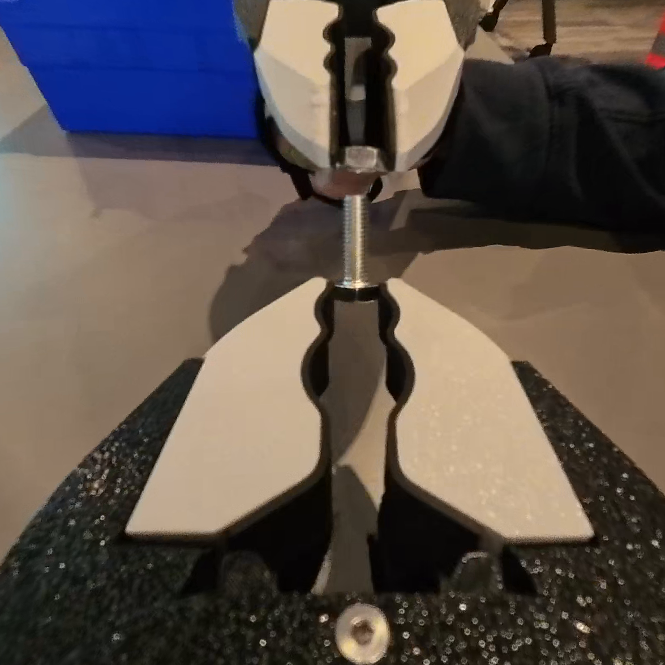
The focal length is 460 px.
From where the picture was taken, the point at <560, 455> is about 7 centimeters away.
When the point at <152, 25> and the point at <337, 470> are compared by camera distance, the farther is the point at <152, 25>.
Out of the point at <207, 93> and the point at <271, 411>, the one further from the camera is the point at <207, 93>.
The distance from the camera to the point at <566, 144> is 25 centimeters.
